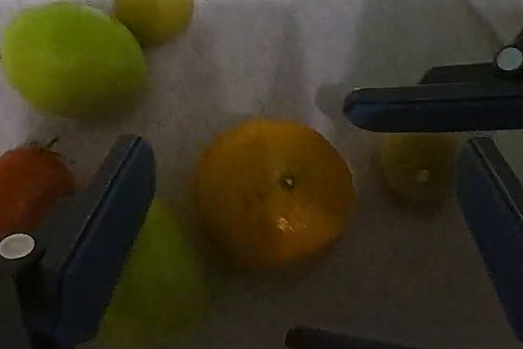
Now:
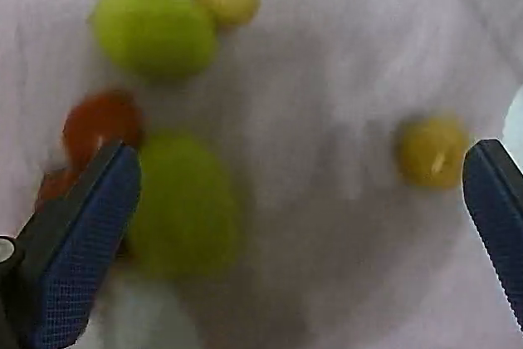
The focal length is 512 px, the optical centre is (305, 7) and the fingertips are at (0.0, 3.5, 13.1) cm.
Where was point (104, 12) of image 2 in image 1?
[17, 44]
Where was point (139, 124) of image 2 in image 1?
[70, 172]
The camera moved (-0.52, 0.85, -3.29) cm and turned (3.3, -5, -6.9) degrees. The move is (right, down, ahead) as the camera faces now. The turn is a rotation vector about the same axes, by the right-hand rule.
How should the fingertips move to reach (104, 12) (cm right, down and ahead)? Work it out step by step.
Same point in image 1: (17, 44)
Lens distortion: too large to triangulate
Estimated depth: about 17.2 cm
Right of the camera: about -7.1 cm
Down from the camera: about 0.2 cm
Offset = (right, down, depth) - fingertips = (-7.1, 0.2, 17.2) - (0.0, 3.5, 13.1) = (-7.1, -3.3, 4.1) cm
Between the fingers? no
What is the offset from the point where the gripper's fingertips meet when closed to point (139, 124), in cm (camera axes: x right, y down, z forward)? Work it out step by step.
Same point in image 1: (70, 172)
Lens distortion: too large to triangulate
Estimated depth: about 15.9 cm
Right of the camera: about -5.4 cm
Down from the camera: about 3.8 cm
Offset = (right, down, depth) - fingertips = (-5.4, 3.8, 15.9) - (0.0, 3.5, 13.1) = (-5.4, 0.3, 2.8) cm
Between the fingers? no
